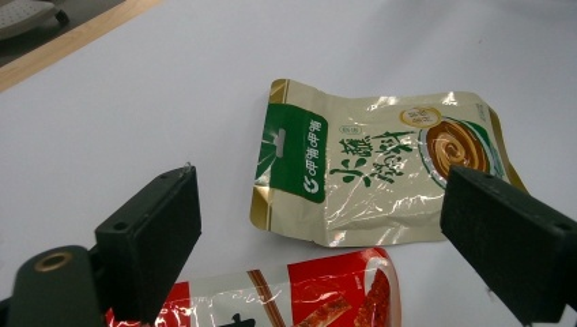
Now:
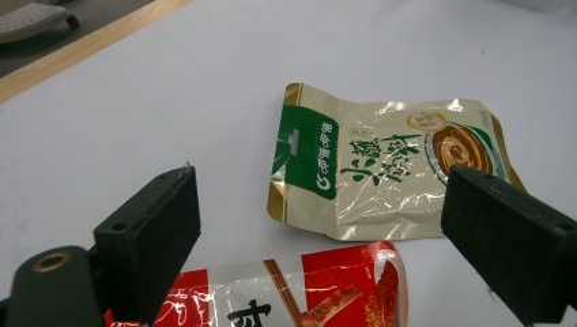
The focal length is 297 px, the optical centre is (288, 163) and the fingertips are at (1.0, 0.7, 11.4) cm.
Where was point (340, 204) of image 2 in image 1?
[330, 207]
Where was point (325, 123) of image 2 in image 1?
[314, 121]
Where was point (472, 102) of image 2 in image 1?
[469, 95]
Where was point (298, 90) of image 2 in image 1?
[284, 87]
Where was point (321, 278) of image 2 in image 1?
[308, 289]
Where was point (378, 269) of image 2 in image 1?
[369, 278]
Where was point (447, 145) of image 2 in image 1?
[441, 142]
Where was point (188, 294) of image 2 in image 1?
[169, 309]
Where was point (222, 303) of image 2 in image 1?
[204, 317]
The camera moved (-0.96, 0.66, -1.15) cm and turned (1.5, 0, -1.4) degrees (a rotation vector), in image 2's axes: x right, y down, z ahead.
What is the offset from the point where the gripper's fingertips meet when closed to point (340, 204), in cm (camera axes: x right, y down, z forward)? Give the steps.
Same point in image 1: (330, 207)
Lens distortion: small
Corrected for the turn = (330, 207) rotated by (-1.5, 0, 1.4) degrees = (329, 216)
Disparity in y = 216 - 204 = 12 px
Pixels from centre = 216 - 163 = 53 px
Depth = (focal length · move down - pixels from centre · move ahead) / disparity = (297 · 0.66 - 53 · (-1.15)) / 12 = (196.02 - (-60.95)) / 12 = 256.97 / 12 = 21.4 cm
Right of the camera = (x - centre x) · depth / focal length = (340 - 288) · 21.4 / 297 = 3.7 cm
Down from the camera = (y - centre y) · depth / focal length = (204 - 163) · 21.4 / 297 = 3.0 cm
Offset = (right, down, depth) - fingertips = (3.7, 3.0, 21.4) - (1.0, 0.7, 11.4) = (2.7, 2.3, 10.0) cm
Would closing now pinch that exact spot? no
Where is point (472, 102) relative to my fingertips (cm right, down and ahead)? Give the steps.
Same point in image 1: (469, 95)
Lens distortion: small
Corrected for the turn = (469, 95) rotated by (-1.5, 0, 1.4) degrees = (470, 108)
Disparity in y = 108 - 102 = 6 px, too small to triangulate
Estimated depth ≈ 24.3 cm
Right of the camera ≈ 15.3 cm
Down from the camera ≈ -5.0 cm
Offset = (right, down, depth) - fingertips = (15.3, -5.0, 24.3) - (1.0, 0.7, 11.4) = (14.3, -5.7, 12.9) cm
Would closing now pinch that exact spot? no
